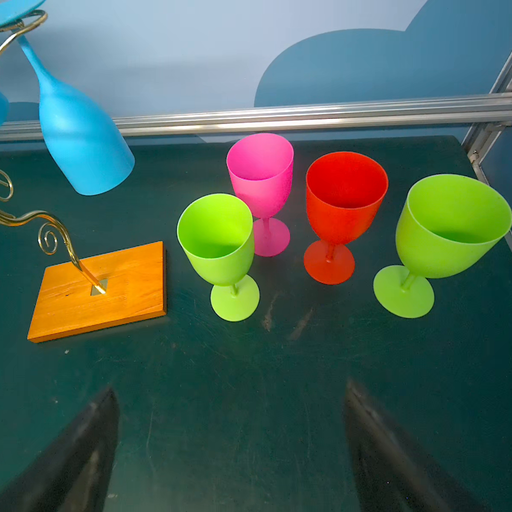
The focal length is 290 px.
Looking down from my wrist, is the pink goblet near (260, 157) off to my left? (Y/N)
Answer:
N
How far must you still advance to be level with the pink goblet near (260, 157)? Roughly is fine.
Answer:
34 cm
